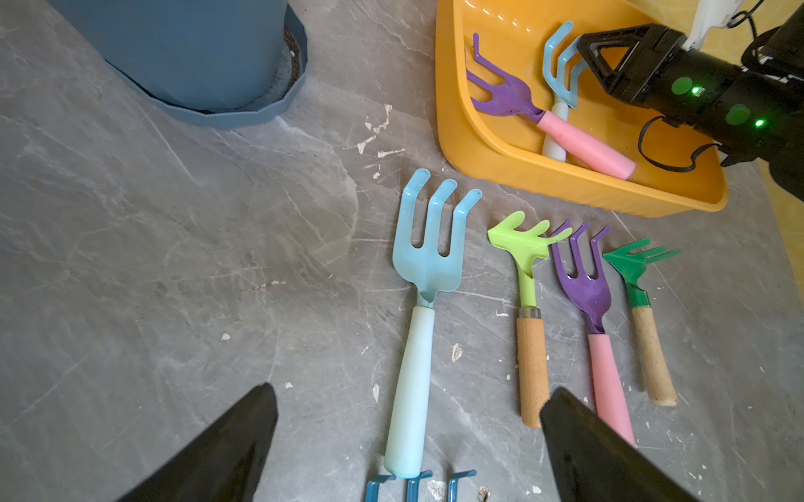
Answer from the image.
**How far does the arm still need to advance before the fingertips are even with the light blue rake seen at (428, 256)?**
14.6cm

**Say whether the pink handle seen at (586, 146) is less than 23cm from the pincer tips.**
No

**In which lateral direction, left or right, does the pale handle seen at (561, 73) sit relative to the gripper?**
Right

**Ignoring left-right and up-down, how far ahead of the fingers along the gripper's pointing direction is the pale handle seen at (561, 73)?**
32.0cm

**Does the light blue rake seen at (428, 256) appear on the left or right relative to the tool tip?**
Right

**As seen by the hand camera, should the hand move up or down to line up on the pale handle seen at (561, 73)?**
Up

